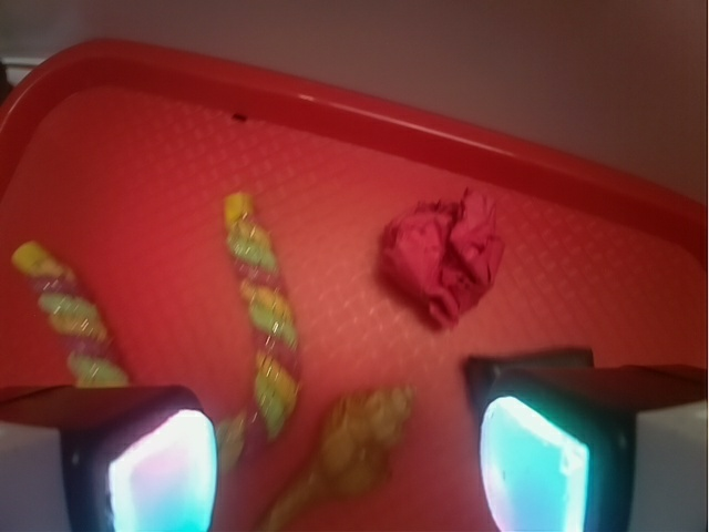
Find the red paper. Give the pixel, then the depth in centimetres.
x=445, y=256, 14 centimetres

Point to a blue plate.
not in frame

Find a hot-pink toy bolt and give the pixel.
hot-pink toy bolt not visible

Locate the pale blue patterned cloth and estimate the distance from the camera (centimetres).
can't see any pale blue patterned cloth

